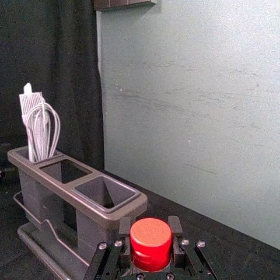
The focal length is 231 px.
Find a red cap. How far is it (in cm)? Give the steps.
Pixel: (151, 238)
Opposite edges: (130, 245), (171, 245)
Size in pixels = 171 − 130 = 41 px
True size ≈ 2.5 cm
Distance = focal length × true size ÷ size in pixels = 231 × 2.5 ÷ 41 = 14.1 cm
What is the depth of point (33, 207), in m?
0.356
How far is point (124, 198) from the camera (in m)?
0.271
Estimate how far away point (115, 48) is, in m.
0.901
